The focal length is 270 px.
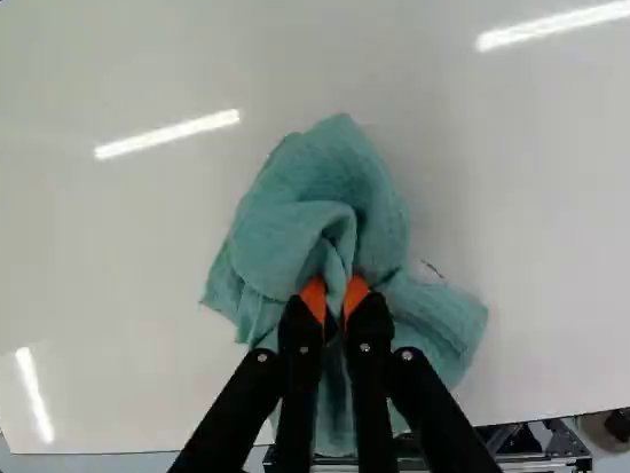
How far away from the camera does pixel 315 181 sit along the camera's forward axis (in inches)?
6.04

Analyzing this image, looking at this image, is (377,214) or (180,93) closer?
(377,214)

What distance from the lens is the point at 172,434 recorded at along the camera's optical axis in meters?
0.27

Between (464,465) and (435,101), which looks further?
(435,101)

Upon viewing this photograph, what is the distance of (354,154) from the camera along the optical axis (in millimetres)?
148

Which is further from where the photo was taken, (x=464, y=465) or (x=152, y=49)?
(x=152, y=49)

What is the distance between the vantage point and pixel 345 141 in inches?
5.82

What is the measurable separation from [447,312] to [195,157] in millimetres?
219

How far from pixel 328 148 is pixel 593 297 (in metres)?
0.21

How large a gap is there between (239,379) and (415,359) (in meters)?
0.07

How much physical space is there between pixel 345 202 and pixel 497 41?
0.15 m

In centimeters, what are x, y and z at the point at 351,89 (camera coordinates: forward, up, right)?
(19.3, 10.4, 2.6)

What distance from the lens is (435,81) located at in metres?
0.18

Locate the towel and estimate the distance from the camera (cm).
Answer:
(305, 237), 14.4 cm

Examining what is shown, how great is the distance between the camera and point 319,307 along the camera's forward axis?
5.25 inches

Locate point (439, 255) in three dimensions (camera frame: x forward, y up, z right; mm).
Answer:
(192, -14, 90)

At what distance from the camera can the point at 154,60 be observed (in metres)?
0.22

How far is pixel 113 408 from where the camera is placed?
0.916 feet
